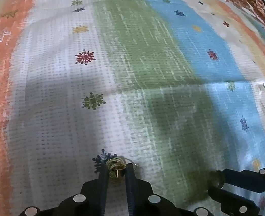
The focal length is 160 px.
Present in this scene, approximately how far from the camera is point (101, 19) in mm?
208

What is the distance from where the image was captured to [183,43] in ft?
0.712

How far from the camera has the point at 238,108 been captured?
18.7cm

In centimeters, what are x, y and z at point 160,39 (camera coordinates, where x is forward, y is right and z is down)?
(20.8, 4.1, -9.8)

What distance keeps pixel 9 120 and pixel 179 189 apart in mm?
176

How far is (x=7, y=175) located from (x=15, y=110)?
0.211ft

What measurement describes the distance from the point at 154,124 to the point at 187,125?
3.7 centimetres

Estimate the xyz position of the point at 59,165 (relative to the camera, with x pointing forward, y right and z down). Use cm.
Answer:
(11.3, -6.0, 4.6)

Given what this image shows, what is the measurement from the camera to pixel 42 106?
0.432 feet

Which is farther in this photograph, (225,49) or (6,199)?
(225,49)

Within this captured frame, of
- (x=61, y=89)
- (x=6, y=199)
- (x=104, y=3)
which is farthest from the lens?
(x=104, y=3)

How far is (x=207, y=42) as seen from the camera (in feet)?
0.774

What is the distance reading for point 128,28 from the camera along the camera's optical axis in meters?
0.207

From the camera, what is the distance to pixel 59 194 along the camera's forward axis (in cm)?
10.1

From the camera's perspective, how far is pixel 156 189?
0.122m

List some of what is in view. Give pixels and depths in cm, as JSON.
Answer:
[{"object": "striped cloth", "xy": [138, 69], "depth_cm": 17.3}]

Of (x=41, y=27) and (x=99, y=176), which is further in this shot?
(x=41, y=27)

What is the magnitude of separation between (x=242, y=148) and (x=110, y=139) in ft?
0.542
